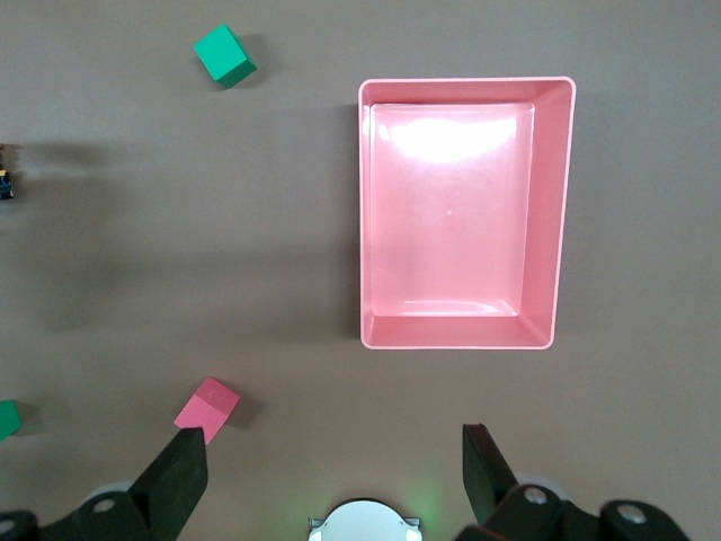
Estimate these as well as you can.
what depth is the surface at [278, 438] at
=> 70.3 cm.
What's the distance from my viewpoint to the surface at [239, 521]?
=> 74.4 cm.
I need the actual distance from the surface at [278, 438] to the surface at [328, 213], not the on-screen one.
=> 37.4 cm.
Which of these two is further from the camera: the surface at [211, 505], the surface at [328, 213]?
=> The surface at [211, 505].
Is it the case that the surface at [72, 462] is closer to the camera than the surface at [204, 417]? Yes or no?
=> No.
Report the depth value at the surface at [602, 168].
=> 58.7 cm.
